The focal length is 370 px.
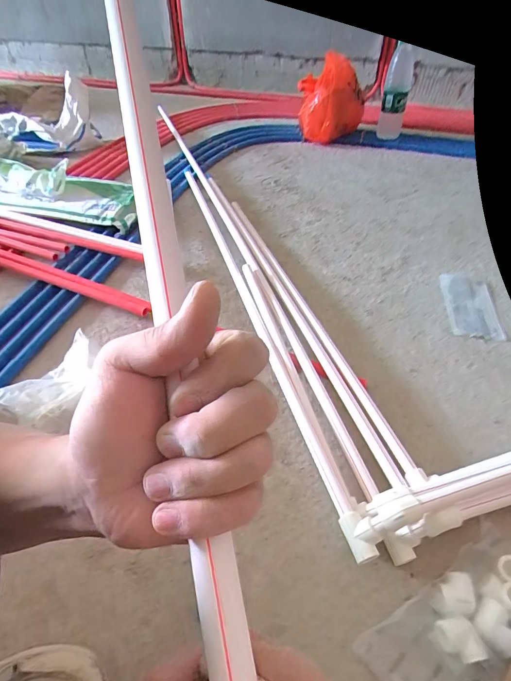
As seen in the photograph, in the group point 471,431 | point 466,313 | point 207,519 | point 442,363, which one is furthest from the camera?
point 466,313

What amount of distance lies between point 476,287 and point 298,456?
0.61 m

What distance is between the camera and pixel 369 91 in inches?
75.58

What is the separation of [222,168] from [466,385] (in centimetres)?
107.3

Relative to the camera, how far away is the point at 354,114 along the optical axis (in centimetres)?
145.4

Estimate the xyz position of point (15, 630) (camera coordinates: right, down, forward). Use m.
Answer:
(-0.285, 0.345, 0.441)

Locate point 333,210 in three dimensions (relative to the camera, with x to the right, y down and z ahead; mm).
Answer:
(240, -397, 1135)

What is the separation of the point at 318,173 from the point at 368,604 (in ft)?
4.13

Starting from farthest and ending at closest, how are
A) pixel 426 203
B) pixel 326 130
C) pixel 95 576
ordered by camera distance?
1. pixel 326 130
2. pixel 426 203
3. pixel 95 576

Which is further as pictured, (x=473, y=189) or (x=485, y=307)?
(x=473, y=189)

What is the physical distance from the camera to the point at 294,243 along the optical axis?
100.0 cm

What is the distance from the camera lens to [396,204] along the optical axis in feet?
3.78

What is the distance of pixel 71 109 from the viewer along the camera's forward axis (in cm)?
133.1

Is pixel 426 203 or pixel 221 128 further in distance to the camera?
pixel 221 128

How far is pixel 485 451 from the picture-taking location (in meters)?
0.59

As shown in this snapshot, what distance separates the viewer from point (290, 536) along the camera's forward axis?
0.51 metres

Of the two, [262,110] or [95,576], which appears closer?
[95,576]

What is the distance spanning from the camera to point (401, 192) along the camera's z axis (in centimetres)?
119.1

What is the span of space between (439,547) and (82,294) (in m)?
0.81

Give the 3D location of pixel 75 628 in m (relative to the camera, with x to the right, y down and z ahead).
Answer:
(-0.215, 0.343, 0.443)

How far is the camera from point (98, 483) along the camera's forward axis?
172 millimetres

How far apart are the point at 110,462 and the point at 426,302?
0.82 meters

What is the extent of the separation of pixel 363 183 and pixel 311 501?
3.520ft
